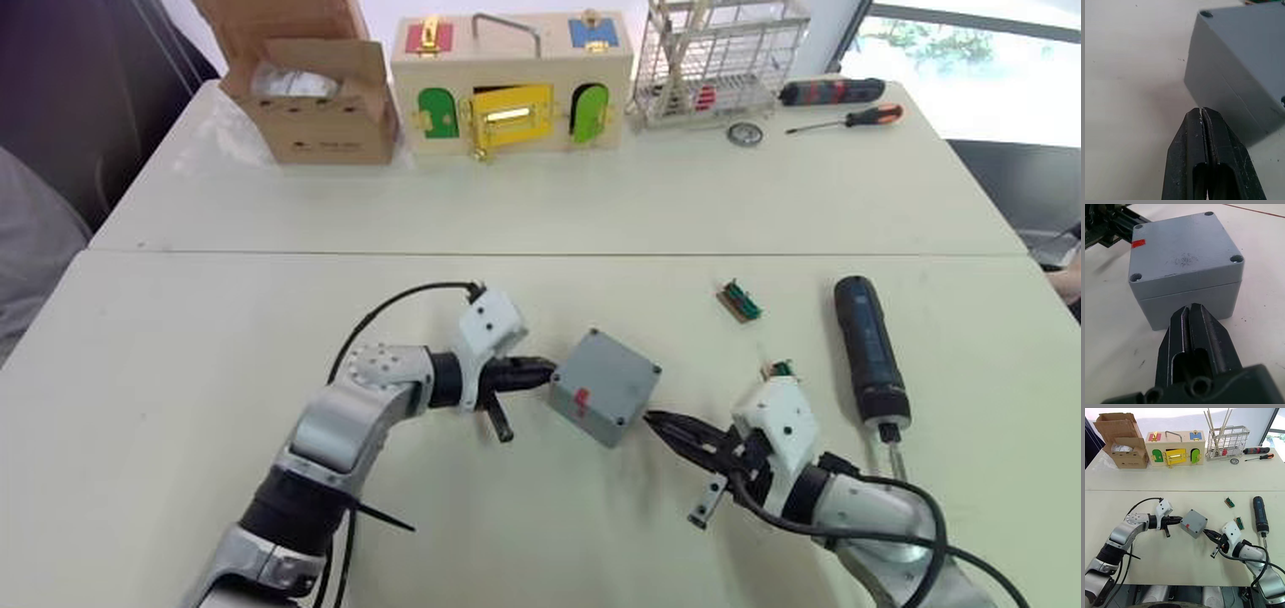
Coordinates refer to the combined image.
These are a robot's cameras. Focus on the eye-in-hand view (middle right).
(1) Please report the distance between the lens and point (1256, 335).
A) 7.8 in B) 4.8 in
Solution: B
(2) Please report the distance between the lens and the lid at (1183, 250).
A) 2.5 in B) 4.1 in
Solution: B
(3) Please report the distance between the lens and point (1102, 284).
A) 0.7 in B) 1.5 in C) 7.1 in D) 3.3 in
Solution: C
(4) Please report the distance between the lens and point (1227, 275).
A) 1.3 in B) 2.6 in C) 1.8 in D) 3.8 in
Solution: D
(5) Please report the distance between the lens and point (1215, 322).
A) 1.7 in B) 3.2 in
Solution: B
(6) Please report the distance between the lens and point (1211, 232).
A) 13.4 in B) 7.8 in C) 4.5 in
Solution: C
